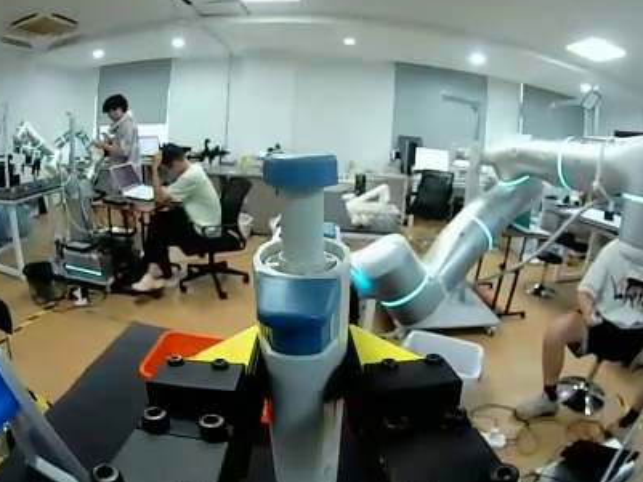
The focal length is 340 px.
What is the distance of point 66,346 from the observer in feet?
5.237

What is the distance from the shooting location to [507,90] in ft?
16.089

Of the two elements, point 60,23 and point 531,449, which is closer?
point 531,449

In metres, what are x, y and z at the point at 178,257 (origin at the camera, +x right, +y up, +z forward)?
(-1.371, -0.179, 3.091)

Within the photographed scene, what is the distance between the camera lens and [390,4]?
8.892ft

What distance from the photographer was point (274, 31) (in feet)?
11.702

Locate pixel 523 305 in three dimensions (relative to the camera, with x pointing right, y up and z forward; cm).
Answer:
(181.3, -62.1, 264.8)

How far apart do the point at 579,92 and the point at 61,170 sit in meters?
7.465

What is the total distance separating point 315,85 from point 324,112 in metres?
0.452

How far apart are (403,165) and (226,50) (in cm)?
325.3

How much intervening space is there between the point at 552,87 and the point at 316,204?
21.834 feet

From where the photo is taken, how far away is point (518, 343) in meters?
2.076

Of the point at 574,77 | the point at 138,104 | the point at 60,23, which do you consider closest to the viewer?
the point at 60,23

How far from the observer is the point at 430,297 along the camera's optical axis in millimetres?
601

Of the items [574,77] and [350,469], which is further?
[574,77]

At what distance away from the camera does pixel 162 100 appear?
4833 mm

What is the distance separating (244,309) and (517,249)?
331.2cm

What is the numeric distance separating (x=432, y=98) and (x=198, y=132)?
3803 mm

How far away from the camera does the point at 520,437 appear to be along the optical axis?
125.8 centimetres

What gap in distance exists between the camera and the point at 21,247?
8.999 ft

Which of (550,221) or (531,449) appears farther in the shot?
(550,221)

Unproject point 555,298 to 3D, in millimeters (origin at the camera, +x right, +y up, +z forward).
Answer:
(2283, -629, 2731)

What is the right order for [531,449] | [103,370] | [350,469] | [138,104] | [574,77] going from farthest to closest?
[138,104]
[574,77]
[531,449]
[103,370]
[350,469]
